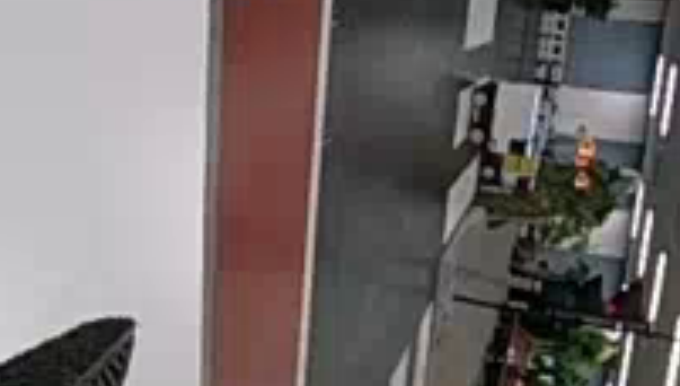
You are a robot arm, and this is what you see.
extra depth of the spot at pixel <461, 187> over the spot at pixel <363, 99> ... 3.62 m
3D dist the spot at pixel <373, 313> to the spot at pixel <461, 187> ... 3.01 m
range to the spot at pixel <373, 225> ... 4.24 m
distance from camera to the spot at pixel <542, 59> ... 11.22 m
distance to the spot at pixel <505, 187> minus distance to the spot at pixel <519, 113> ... 1.69 m
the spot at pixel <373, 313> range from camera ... 4.57 m
